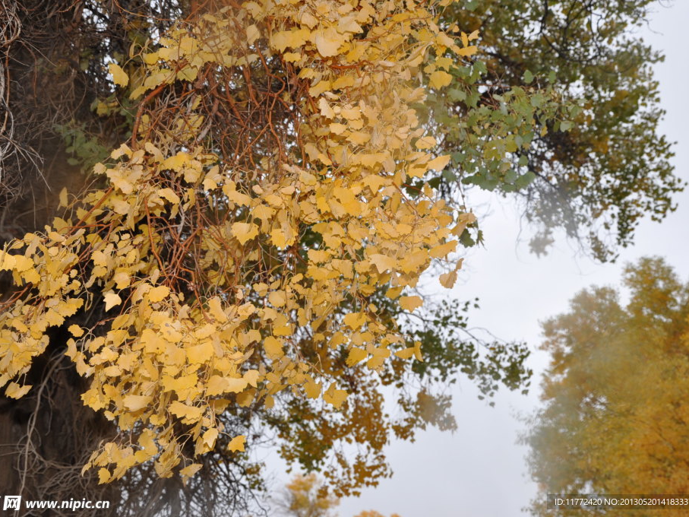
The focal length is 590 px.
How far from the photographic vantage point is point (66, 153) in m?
3.54

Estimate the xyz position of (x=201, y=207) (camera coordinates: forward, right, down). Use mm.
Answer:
(2659, -648, -233)

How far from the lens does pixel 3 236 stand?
3.24 meters

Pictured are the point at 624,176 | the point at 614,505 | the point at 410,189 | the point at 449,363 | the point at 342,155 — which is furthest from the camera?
the point at 614,505

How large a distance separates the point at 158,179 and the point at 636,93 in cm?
533

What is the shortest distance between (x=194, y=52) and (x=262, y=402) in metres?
3.37

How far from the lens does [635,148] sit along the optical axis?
6.28 m

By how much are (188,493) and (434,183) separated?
255 cm

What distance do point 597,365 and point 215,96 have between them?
1262 cm

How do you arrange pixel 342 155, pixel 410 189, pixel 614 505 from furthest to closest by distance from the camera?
pixel 614 505 → pixel 410 189 → pixel 342 155

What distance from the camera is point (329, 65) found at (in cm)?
217

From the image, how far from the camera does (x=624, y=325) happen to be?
13910mm

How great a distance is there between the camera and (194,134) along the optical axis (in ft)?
7.82

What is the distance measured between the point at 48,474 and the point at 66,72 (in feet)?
7.63

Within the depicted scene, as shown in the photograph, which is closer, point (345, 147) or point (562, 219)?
point (345, 147)

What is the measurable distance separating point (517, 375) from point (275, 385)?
3.57 m

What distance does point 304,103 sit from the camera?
2.43 meters

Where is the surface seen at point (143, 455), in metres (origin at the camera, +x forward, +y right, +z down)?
(1.86, -0.64, 0.63)

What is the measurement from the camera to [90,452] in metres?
3.37

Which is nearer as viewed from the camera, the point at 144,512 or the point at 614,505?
the point at 144,512

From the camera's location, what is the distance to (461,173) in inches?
135

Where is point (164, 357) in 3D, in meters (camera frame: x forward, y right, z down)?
(1.79, -0.55, 0.30)
